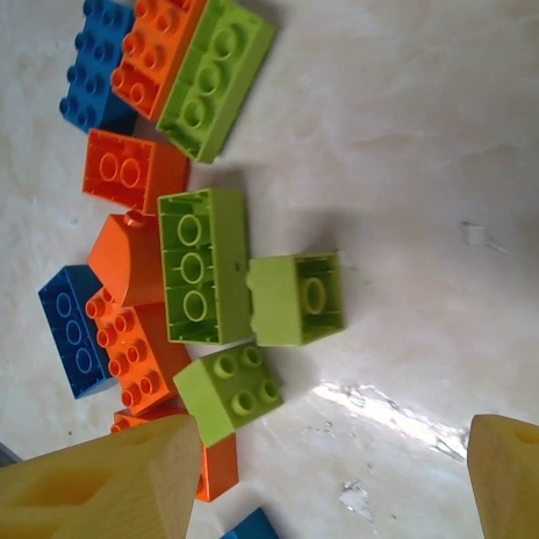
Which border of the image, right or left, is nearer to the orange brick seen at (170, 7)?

left

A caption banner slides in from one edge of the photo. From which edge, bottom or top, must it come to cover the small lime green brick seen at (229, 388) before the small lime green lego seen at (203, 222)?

bottom

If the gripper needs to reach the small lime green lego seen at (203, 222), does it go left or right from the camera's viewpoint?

left

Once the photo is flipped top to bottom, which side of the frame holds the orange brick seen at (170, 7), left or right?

left

